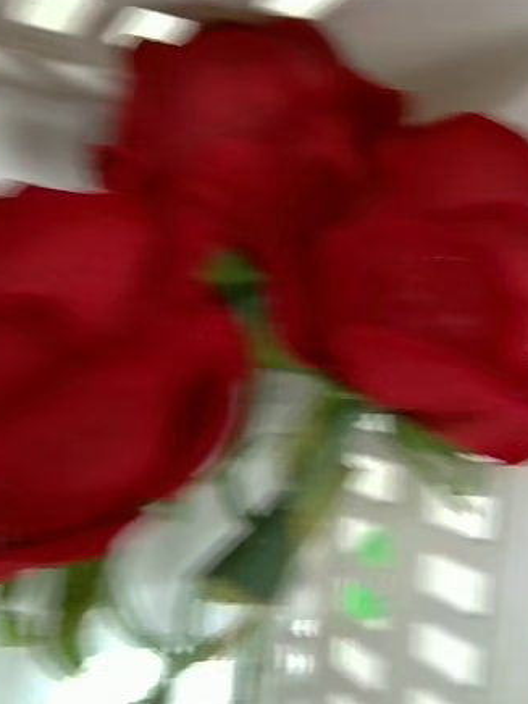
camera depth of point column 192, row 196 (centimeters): 14.1
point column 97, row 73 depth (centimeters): 17.9
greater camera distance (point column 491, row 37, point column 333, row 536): point column 333, row 536
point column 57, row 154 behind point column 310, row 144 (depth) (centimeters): 3.9
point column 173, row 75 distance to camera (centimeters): 14.3
